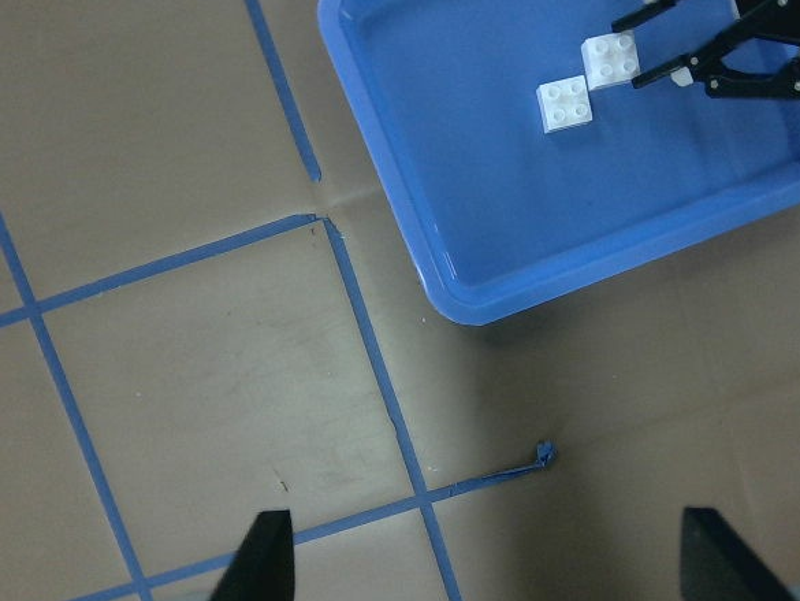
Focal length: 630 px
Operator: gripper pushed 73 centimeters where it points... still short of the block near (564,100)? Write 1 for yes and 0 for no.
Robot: 0
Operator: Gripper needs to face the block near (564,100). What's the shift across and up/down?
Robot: Lining the jaws up with the block near (564,100) requires a translation of 7.3 centimeters to the right and 15.6 centimeters up.
